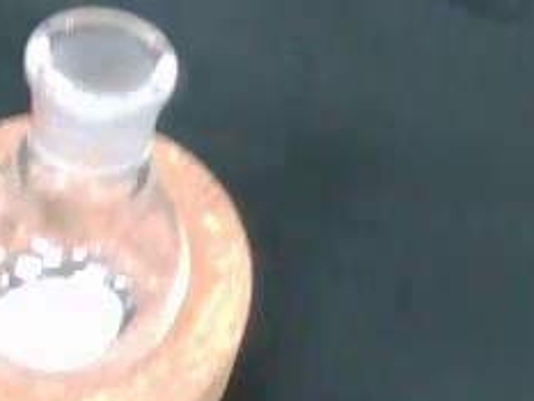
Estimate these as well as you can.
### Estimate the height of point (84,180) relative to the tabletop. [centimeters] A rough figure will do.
It's 7cm up.

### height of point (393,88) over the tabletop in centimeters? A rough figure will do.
Its height is 0cm.

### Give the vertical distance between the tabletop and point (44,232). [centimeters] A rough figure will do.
Its height is 5cm.

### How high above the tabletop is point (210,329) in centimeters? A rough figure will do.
Its height is 3cm.

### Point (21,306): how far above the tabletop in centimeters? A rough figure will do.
It's 4cm up.

